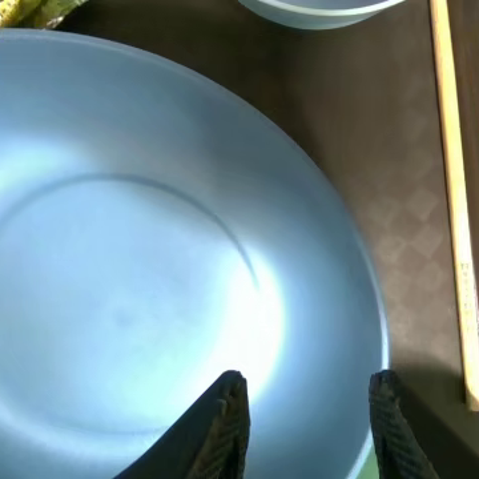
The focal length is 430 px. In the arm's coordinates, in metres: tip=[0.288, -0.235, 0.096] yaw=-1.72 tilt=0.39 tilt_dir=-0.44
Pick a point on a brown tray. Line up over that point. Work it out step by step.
Brown tray: pixel (338, 84)
Going straight down, the gripper lands at: (278, 300)
Error right in the picture ≈ 0.026 m
Error up in the picture ≈ 0.094 m
Picture right, in the arm's axes = (cos(yaw), sin(yaw)) = (cos(-1.72), sin(-1.72)) = (-0.149, -0.989)
Picture up, in the arm's axes = (-sin(yaw), cos(yaw)) = (0.989, -0.149)
Move = error right × picture right + error up × picture up = 0.026 × (-0.149, -0.989) + 0.094 × (0.989, -0.149) = (0.089, -0.040) m
New position = tip + move = (0.288, -0.235) + (0.089, -0.040) = (0.377, -0.275) m
Length of the move = √(0.089² + (-0.040)²) = 0.098 m
Lined up before the move (within 0.02 m)? 0.098 ≥ 0.02, so no
